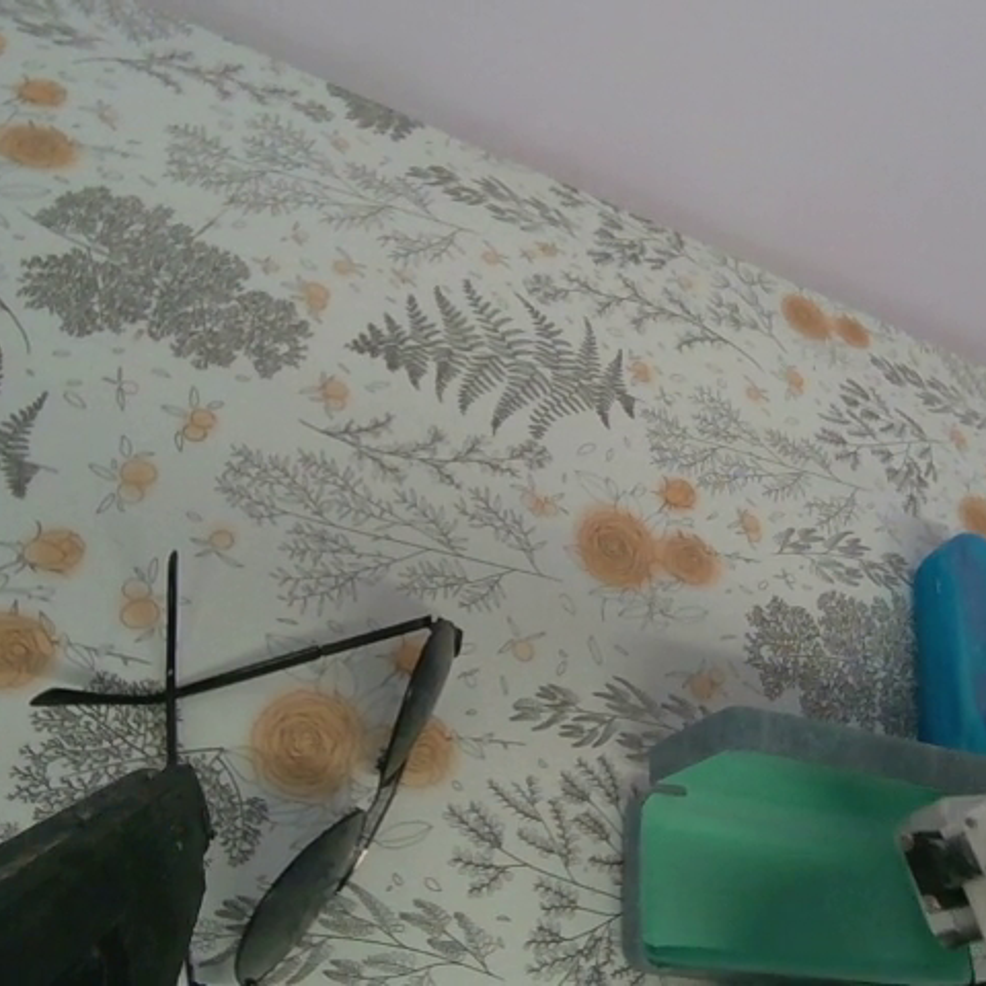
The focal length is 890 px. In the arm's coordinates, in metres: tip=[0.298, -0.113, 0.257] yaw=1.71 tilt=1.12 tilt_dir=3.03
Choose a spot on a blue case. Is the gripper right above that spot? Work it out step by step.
Blue case: at (980, 717)
Spot straight below the gripper: below the picture
Offset right in the picture ≈ 0.304 m
Offset up in the picture ≈ 0.134 m
Picture right, in the arm's axes = (cos(yaw), sin(yaw)) = (cos(1.71), sin(1.71)) = (-0.139, 0.990)
Picture up, in the arm's axes = (-sin(yaw), cos(yaw)) = (-0.990, -0.139)
Move = offset right * picture right + offset up * picture up = 0.304 * (-0.139, 0.990) + 0.134 * (-0.990, -0.139) = (-0.175, 0.282) m
Goal = tip + move = (0.298, -0.113) + (-0.175, 0.282) = (0.123, 0.169) m
Length of the move = sqrt((-0.175)^2 + 0.282^2) = 0.332 m
Lined up (within 0.02 m)? 0.332 >= 0.02, so no
